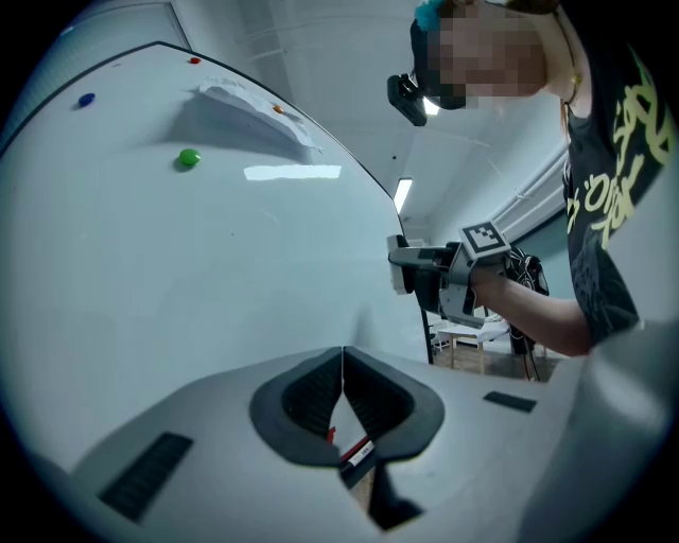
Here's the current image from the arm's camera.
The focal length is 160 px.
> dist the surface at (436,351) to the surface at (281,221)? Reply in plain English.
4.00 m or so.
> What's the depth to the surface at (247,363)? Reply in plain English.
That's 0.15 m.
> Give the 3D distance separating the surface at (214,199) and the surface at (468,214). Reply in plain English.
Close to 3.93 m.
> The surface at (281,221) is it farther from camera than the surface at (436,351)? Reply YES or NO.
NO
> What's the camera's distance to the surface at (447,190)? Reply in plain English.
Close to 2.97 m.
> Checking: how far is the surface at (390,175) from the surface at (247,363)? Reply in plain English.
Roughly 3.44 m.
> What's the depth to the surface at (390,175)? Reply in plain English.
About 2.76 m.
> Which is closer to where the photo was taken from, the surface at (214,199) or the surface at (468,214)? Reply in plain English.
The surface at (214,199) is closer to the camera.
